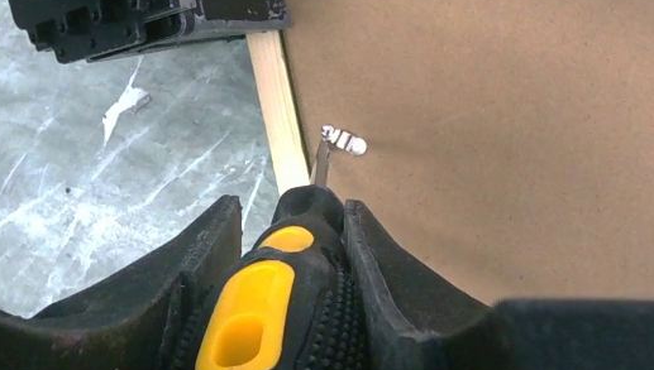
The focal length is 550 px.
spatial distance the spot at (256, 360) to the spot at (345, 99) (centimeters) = 19
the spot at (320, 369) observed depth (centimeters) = 8
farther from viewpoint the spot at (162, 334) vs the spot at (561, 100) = spot at (561, 100)
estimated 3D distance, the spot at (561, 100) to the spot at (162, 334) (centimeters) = 23
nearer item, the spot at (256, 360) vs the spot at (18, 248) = spot at (256, 360)
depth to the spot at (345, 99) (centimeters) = 26
